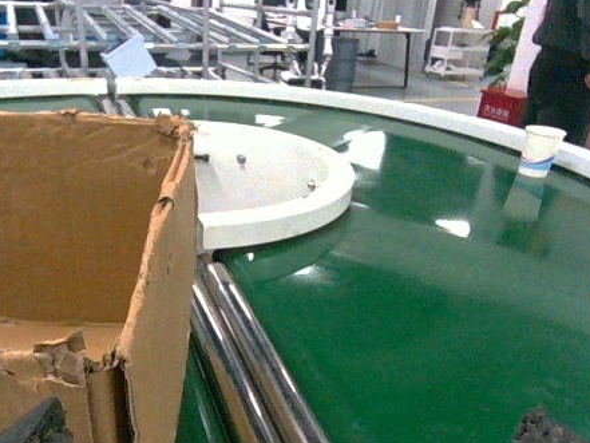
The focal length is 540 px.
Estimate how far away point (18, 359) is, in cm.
14.8
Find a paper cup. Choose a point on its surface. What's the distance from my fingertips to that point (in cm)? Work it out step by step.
Where the fingertips would meet: at (290, 417), depth: about 10.1 cm
Paper cup: at (537, 147), depth: about 101.7 cm
Forward = object depth - fingertip depth = 101.7 - 10.1 = 91.6 cm
Right of the fingertips: about 55.3 cm
Down from the fingertips: about -30.7 cm
Distance = sqrt(forward^2 + right^2 + down^2) = sqrt(91.6^2 + 55.3^2 + (-30.7)^2) = 111.3 cm
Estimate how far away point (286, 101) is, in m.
1.52
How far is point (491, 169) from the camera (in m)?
1.05
